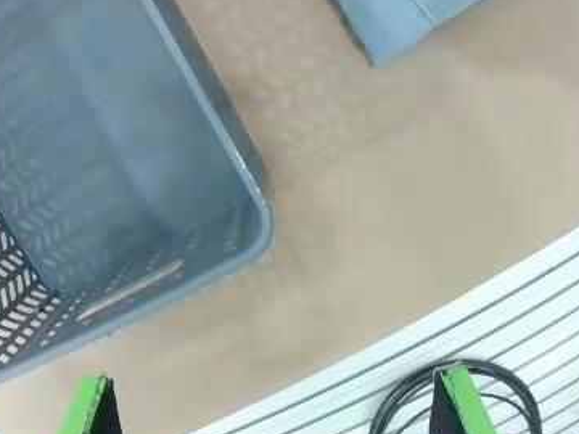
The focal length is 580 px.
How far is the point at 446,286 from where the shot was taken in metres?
0.43

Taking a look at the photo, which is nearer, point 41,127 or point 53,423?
point 41,127

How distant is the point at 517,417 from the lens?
613 mm

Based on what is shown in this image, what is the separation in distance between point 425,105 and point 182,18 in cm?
17.8

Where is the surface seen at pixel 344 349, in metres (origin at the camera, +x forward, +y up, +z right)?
(0.443, -0.103, 0.044)

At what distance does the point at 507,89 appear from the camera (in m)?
0.39

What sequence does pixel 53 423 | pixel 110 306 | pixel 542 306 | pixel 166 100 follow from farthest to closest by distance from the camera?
1. pixel 542 306
2. pixel 53 423
3. pixel 166 100
4. pixel 110 306

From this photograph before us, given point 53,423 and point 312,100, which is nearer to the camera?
point 312,100

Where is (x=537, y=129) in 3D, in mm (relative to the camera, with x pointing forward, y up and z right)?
(396, 63, 182)

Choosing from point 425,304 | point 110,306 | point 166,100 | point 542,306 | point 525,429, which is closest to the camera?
point 110,306

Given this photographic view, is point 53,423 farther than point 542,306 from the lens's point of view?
No

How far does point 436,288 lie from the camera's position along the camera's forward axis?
1.407ft

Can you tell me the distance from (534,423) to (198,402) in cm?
40.2

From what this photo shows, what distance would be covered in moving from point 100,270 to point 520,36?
35.7 centimetres

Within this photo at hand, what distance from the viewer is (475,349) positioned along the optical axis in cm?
59.4

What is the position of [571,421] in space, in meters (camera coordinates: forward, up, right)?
(0.619, -0.249, 0.344)

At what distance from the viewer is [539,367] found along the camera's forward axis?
1.969ft

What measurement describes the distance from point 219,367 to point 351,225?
154 millimetres

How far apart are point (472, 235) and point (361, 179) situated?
0.09 meters

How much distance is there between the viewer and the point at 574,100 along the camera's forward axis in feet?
1.28

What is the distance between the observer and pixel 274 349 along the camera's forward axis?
445 mm

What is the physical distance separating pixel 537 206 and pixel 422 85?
12.7 cm

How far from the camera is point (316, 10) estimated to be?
0.38 m
